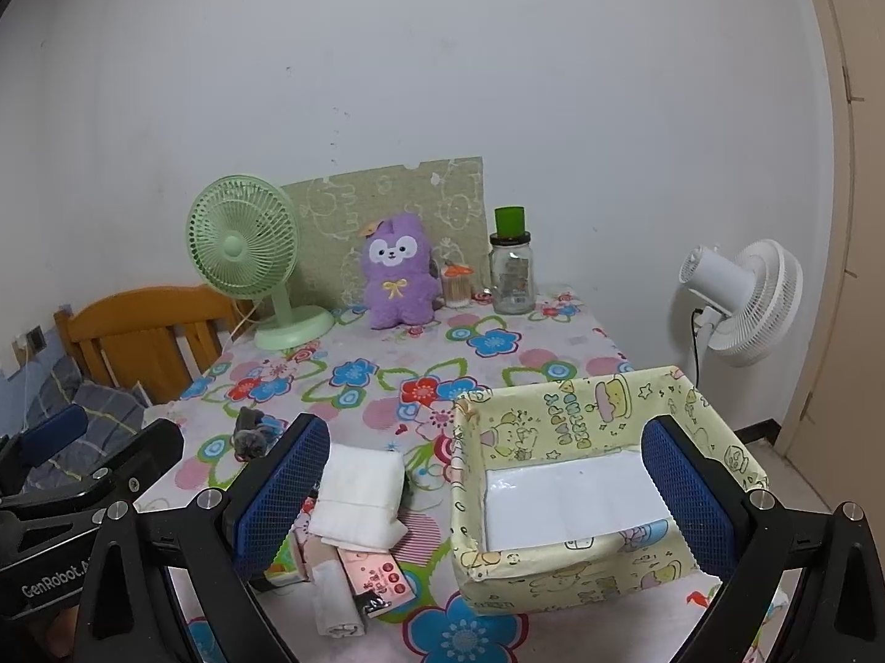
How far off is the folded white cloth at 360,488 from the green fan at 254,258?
436 millimeters.

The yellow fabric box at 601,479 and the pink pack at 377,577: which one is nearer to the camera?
The pink pack.

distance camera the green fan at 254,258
525 millimeters.

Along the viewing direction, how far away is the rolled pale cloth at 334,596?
202 millimeters.

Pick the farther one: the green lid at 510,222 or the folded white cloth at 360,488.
The green lid.

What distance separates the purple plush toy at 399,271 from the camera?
664 millimeters.

